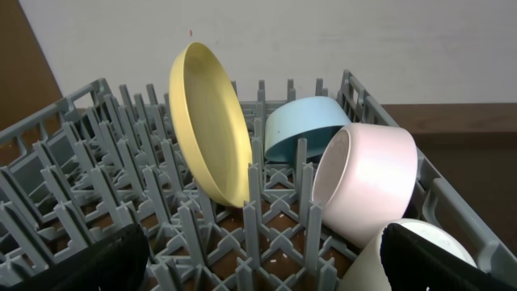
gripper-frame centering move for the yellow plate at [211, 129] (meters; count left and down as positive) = [+0.060, +0.051]
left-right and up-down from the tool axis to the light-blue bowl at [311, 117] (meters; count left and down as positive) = [-0.058, +0.031]
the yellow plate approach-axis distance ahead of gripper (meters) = 0.225
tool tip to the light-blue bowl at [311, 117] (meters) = 0.222
